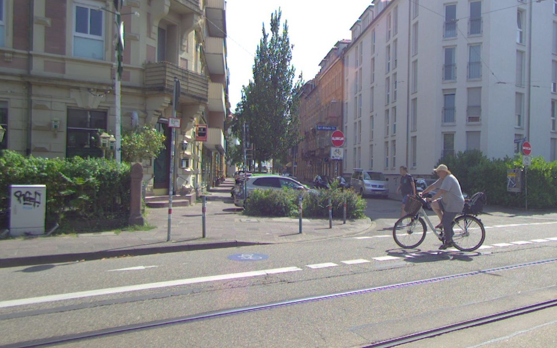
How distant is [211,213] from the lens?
14.1 metres

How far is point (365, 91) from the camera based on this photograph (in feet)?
136

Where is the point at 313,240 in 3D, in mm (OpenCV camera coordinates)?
(816, 1472, 9615)

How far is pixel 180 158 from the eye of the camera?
1812cm

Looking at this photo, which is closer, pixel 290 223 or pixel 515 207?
pixel 290 223

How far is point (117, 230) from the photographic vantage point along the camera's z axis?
9880 millimetres

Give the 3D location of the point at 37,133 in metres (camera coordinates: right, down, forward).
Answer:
(-8.08, -1.32, 14.54)

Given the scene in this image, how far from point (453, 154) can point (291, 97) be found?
10976 mm

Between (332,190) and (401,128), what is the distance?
19413mm

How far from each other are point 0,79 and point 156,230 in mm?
8549

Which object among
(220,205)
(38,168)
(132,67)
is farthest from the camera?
(220,205)

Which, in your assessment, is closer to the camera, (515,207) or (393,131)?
(515,207)

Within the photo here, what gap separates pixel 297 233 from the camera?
10.4 meters

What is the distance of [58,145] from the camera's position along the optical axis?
14.8 meters

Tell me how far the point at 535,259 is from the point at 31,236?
32.3 ft

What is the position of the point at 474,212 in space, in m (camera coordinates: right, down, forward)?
(3.88, 0.73, 8.07)

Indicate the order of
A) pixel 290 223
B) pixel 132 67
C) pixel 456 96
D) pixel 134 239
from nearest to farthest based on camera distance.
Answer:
1. pixel 134 239
2. pixel 290 223
3. pixel 132 67
4. pixel 456 96

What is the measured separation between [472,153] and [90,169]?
20.5 m

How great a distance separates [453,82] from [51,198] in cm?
2413

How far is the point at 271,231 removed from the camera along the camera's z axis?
10.5 m

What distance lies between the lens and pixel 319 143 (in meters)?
60.0

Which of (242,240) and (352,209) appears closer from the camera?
(242,240)

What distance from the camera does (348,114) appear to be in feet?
155
